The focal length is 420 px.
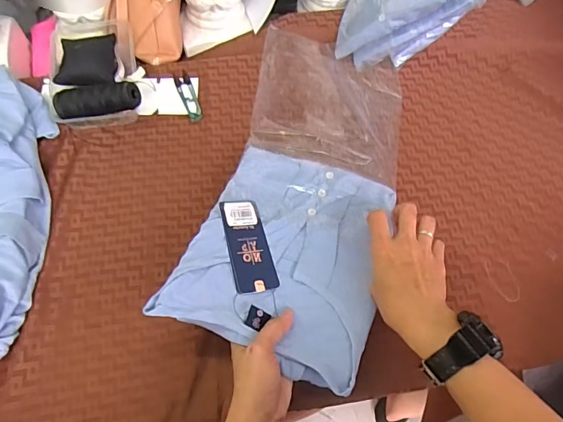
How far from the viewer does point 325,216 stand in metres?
0.511

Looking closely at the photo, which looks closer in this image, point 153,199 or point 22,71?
point 153,199

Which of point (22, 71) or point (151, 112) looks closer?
point (151, 112)

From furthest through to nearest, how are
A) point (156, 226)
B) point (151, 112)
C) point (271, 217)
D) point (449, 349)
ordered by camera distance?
1. point (151, 112)
2. point (156, 226)
3. point (271, 217)
4. point (449, 349)

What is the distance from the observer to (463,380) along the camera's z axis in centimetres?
33.7

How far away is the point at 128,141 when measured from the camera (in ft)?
2.080

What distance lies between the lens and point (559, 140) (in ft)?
2.051

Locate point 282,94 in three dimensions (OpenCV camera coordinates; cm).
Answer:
(0.3, -17.6, 67.4)

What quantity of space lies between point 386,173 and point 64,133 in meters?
0.460

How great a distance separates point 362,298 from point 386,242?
0.223 ft

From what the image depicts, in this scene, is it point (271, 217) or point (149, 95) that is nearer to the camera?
point (271, 217)

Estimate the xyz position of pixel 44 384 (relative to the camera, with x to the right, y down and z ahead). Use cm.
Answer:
(-25.5, 19.0, 45.7)

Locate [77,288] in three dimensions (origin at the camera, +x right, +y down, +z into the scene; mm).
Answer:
(-244, 95, 516)

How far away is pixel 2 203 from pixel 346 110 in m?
0.472

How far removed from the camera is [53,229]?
21.71 inches

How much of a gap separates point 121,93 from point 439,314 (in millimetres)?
487

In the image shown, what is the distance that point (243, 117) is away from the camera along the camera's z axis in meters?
0.657

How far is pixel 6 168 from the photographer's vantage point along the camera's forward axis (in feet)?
1.843

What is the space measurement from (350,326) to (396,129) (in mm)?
334

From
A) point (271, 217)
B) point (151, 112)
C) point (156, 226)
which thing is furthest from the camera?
point (151, 112)

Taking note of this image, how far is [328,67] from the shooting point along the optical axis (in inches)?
27.61

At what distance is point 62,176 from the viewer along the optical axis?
59.8 cm

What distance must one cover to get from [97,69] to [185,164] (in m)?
0.192
